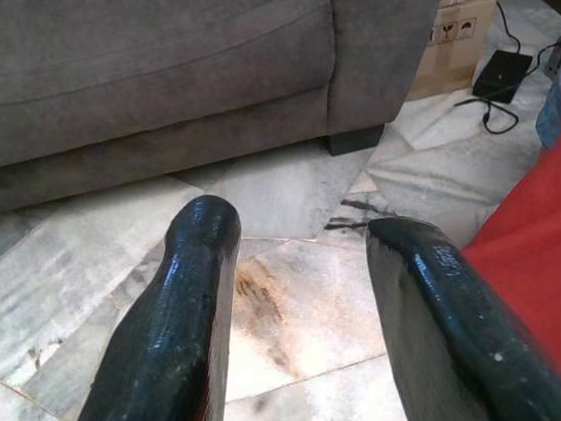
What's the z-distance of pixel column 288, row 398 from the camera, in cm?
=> Looks like 65.7 cm.
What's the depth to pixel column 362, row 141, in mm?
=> Estimated at 1002 mm.
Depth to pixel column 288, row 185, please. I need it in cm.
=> It's roughly 95.8 cm from the lens.
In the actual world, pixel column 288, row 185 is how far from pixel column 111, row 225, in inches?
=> Close to 16.0 in.
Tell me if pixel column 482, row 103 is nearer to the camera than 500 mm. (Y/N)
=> N.
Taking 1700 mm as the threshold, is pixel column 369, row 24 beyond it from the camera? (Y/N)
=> N.
